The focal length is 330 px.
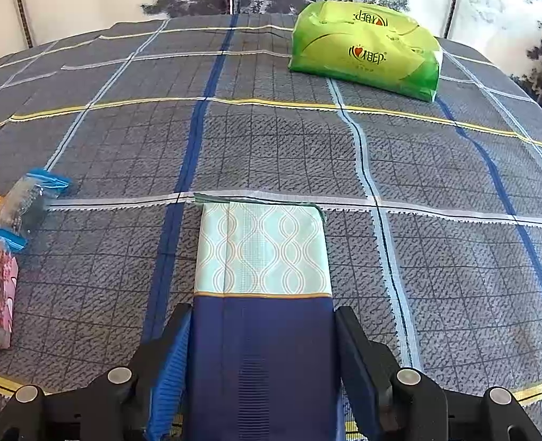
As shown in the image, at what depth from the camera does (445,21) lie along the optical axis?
57.0 centimetres

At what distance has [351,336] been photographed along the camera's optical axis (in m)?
0.10

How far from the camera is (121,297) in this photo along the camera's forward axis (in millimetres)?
129

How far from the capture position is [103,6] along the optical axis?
50.3 cm

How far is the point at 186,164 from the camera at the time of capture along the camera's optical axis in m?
0.19

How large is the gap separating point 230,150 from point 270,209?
0.222ft

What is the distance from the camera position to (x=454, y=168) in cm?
19.7

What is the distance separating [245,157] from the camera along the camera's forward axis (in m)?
0.19

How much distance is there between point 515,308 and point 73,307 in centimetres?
21.5

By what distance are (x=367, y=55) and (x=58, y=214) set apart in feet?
0.84

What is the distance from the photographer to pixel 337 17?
24.6 cm

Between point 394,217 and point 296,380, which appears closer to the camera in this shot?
point 296,380

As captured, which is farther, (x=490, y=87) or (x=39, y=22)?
(x=39, y=22)

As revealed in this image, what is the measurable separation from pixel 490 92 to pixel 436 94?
0.11 m

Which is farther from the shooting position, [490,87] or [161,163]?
[490,87]

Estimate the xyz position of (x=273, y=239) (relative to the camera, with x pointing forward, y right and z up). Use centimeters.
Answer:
(13.3, 0.1, -0.8)

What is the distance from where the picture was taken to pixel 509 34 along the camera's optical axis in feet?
1.85

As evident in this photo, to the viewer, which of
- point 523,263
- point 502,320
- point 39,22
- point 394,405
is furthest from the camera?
point 39,22

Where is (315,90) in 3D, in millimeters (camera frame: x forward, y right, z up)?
(253, 37, 107)

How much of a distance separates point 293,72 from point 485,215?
7.90 inches

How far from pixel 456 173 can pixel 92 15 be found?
0.72 metres

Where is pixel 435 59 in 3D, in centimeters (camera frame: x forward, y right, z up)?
(22.9, 14.1, 13.7)

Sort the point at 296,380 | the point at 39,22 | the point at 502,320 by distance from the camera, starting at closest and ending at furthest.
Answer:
the point at 296,380 → the point at 502,320 → the point at 39,22
